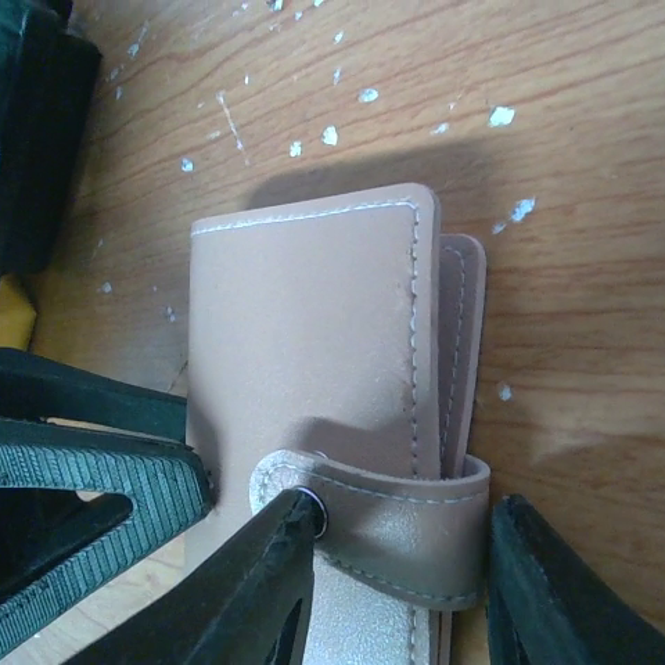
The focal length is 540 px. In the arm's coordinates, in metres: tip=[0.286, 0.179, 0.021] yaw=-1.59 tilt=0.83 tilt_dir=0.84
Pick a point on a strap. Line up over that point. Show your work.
Strap: at (408, 536)
Spot straight below the gripper: (408, 514)
Error right in the picture: about 0.005 m
Error up in the picture: about -0.001 m
Picture right, in the arm's axes = (cos(yaw), sin(yaw)) = (cos(-1.59), sin(-1.59)) = (-0.019, -1.000)
Picture up, in the arm's axes = (-sin(yaw), cos(yaw)) = (1.000, -0.019)
Move = error right * picture right + error up * picture up = 0.005 * (-0.019, -1.000) + (-0.001) * (1.000, -0.019) = (-0.001, -0.005) m
Target = tip + move = (0.286, 0.179) + (-0.001, -0.005) = (0.285, 0.174) m
Distance to move = sqrt((-0.001)^2 + (-0.005)^2) = 0.005 m
Lined up before the move (within 0.02 m)? 0.005 < 0.02, so yes
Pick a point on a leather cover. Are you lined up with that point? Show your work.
Leather cover: at (319, 331)
Spot straight below the gripper: (408, 514)
Error right in the picture: about -0.016 m
Error up in the picture: about 0.033 m
Picture right, in the arm's axes = (cos(yaw), sin(yaw)) = (cos(-1.59), sin(-1.59)) = (-0.019, -1.000)
Picture up, in the arm's axes = (-sin(yaw), cos(yaw)) = (1.000, -0.019)
Move = error right * picture right + error up * picture up = -0.016 * (-0.019, -1.000) + 0.033 * (1.000, -0.019) = (0.033, 0.015) m
Target = tip + move = (0.286, 0.179) + (0.033, 0.015) = (0.319, 0.194) m
Distance to move = sqrt(0.033^2 + 0.015^2) = 0.036 m
Lined up (within 0.02 m)? 0.036 >= 0.02, so no
